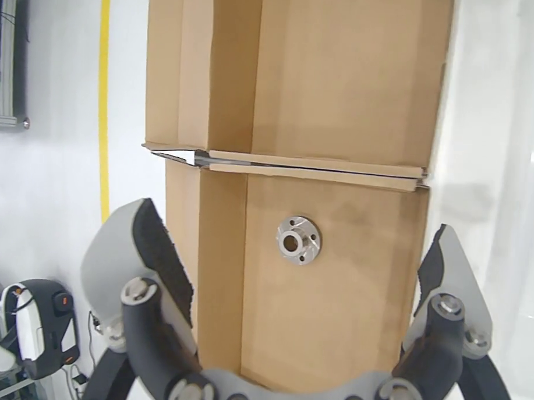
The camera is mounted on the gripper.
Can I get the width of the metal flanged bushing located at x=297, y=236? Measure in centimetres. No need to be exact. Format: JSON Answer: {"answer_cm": 5}
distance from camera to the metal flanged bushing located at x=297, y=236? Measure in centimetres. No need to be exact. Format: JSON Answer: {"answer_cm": 30}
